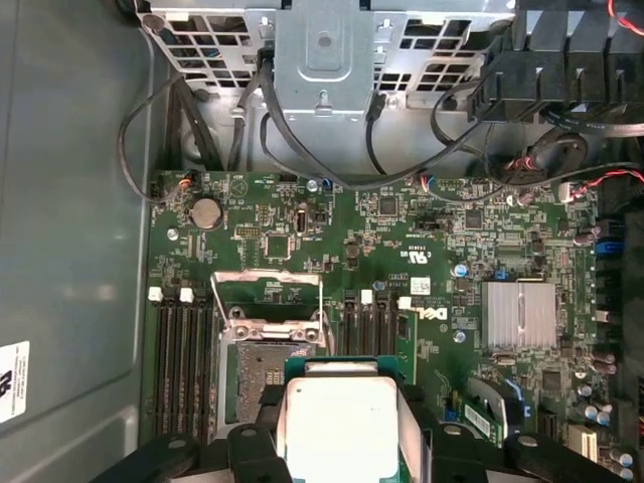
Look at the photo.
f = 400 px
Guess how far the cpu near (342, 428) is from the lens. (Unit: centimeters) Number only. 14.9
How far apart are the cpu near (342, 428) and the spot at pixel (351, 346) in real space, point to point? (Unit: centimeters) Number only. 11.3
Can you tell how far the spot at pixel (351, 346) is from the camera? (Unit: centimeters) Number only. 26.1
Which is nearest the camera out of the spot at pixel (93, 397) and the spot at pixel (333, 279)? spot at pixel (93, 397)
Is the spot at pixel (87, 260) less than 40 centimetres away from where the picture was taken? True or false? True
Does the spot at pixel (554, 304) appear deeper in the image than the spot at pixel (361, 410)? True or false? True
